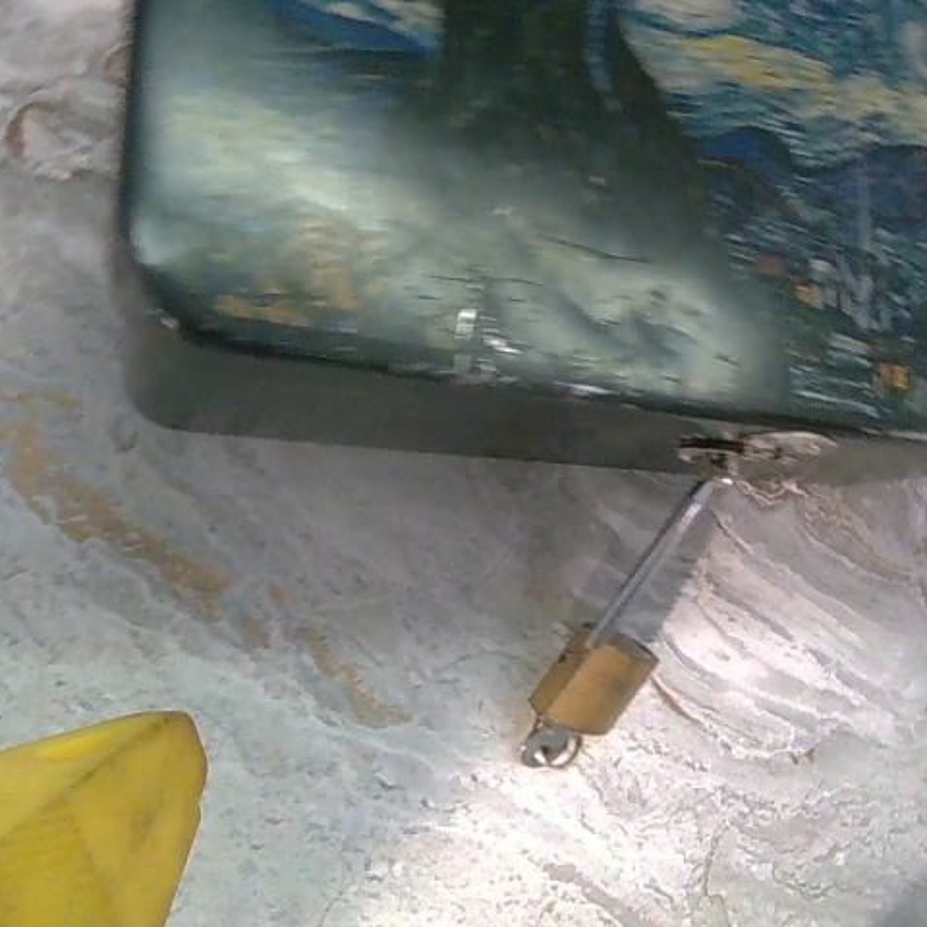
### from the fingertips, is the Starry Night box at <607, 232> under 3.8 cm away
No.

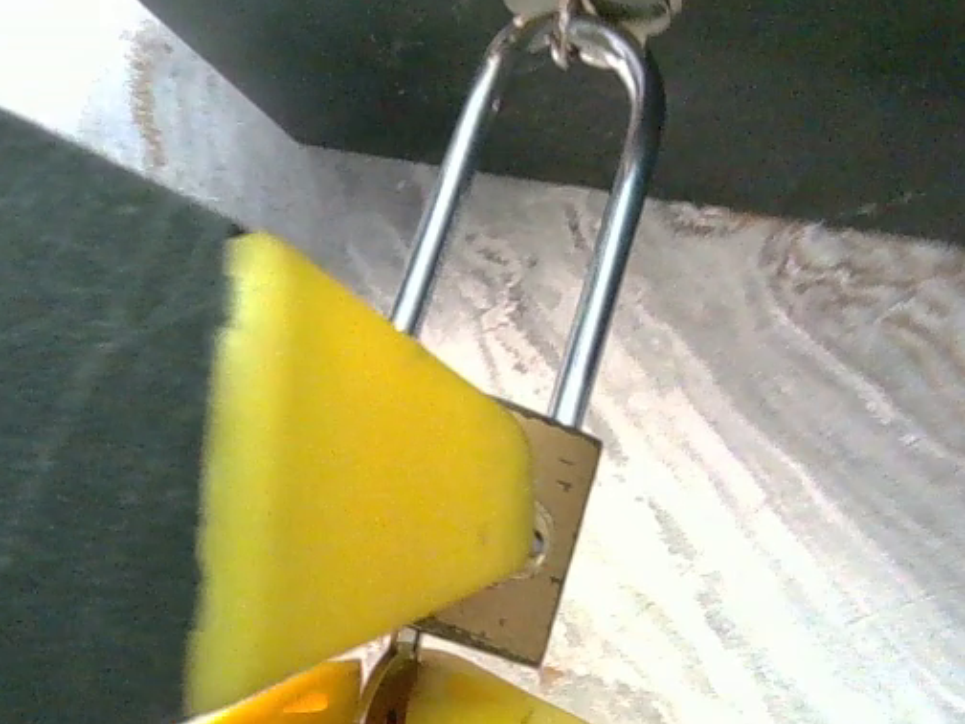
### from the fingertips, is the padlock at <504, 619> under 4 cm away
Yes.

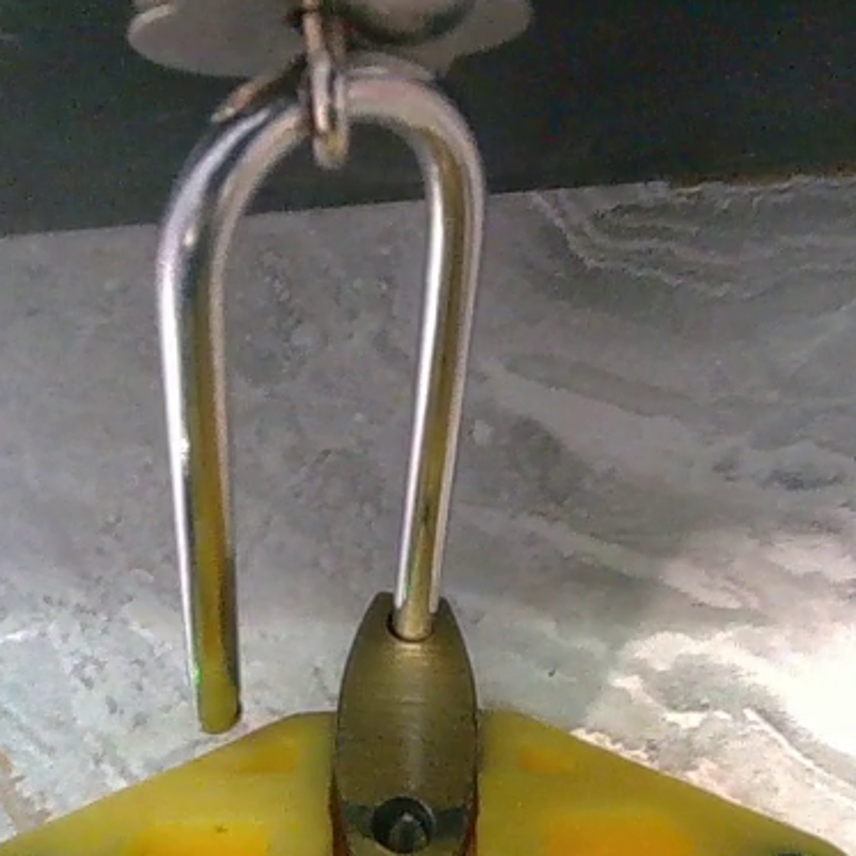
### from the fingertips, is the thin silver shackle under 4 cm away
No.

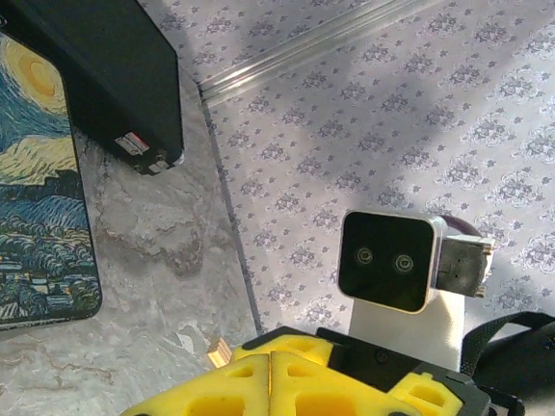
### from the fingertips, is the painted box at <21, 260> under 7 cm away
No.

